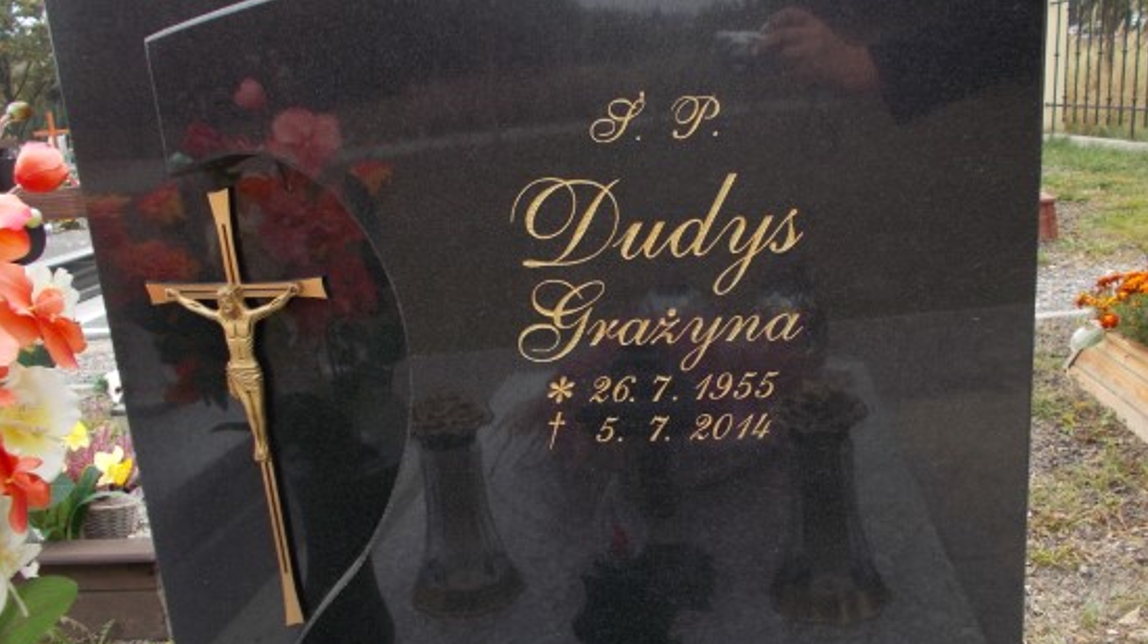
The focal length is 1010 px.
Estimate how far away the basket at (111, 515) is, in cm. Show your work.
Edges: (83, 515), (141, 515)
Real size ≈ 14.0 cm
Size in the image = 141 - 83 = 58 px
Distance from the camera = focal length · real size / size in the image = 1010 · 14.0 / 58 = 243.8 cm
